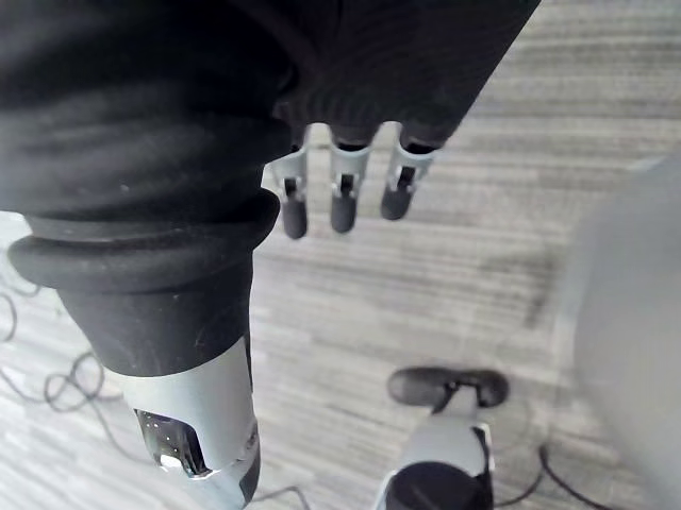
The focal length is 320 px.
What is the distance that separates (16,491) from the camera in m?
1.020

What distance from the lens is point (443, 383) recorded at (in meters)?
0.549

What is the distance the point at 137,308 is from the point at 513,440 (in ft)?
2.075

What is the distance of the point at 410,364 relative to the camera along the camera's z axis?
568mm

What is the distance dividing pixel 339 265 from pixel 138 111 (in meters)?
0.570

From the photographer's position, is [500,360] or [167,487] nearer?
[500,360]

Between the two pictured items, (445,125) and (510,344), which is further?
(510,344)

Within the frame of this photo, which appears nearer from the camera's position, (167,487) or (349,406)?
(349,406)

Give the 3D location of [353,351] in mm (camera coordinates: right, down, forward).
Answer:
(40, 163, 603)

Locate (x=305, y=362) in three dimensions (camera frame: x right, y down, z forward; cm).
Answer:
(-5.4, 19.6, 63.8)

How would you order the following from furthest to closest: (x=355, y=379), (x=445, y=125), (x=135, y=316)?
(x=355, y=379), (x=445, y=125), (x=135, y=316)

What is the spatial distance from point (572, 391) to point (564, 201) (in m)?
0.293

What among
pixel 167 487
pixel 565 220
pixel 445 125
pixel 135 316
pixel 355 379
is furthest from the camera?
pixel 167 487

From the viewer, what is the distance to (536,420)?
0.507m

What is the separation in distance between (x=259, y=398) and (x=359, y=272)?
1.154 ft

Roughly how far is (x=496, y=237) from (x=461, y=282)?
3.56 inches

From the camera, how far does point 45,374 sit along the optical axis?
0.944 metres

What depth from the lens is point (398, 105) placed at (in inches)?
3.36

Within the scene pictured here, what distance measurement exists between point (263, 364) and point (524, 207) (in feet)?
1.856

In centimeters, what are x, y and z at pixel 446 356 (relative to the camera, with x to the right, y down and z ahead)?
(19.5, 15.8, 54.8)

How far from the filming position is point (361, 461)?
1.971ft

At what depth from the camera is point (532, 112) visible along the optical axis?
0.502 meters

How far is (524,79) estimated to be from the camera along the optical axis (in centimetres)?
50.5
